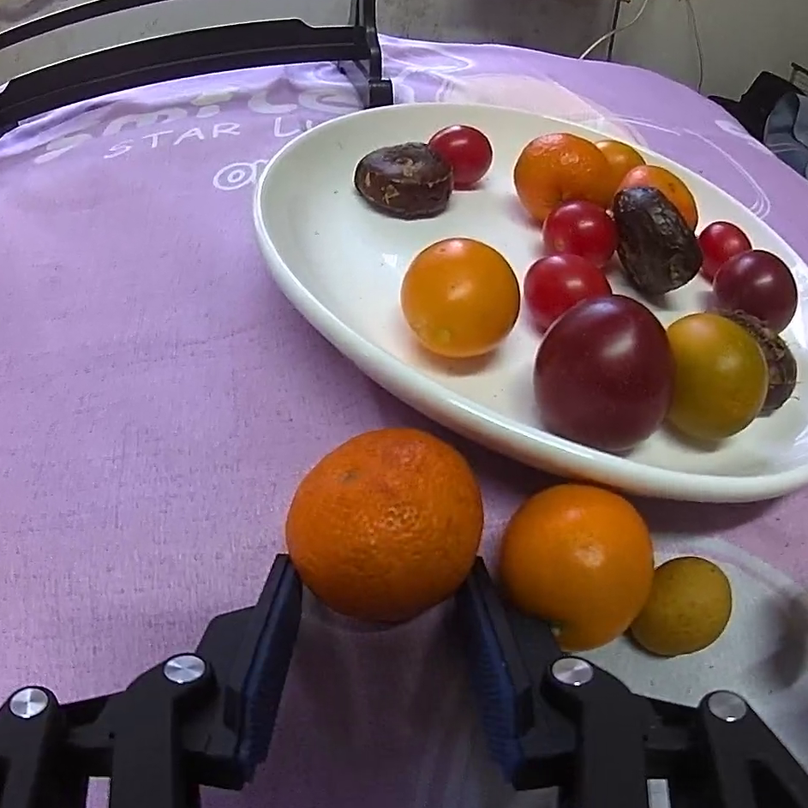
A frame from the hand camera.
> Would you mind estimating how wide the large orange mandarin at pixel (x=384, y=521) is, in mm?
Around 42 millimeters.
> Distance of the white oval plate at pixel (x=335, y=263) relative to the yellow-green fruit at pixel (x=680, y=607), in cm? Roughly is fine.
Around 16 centimeters.
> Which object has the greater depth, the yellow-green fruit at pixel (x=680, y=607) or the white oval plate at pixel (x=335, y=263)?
The white oval plate.
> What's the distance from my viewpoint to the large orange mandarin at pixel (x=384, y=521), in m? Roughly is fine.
Around 0.10 meters.
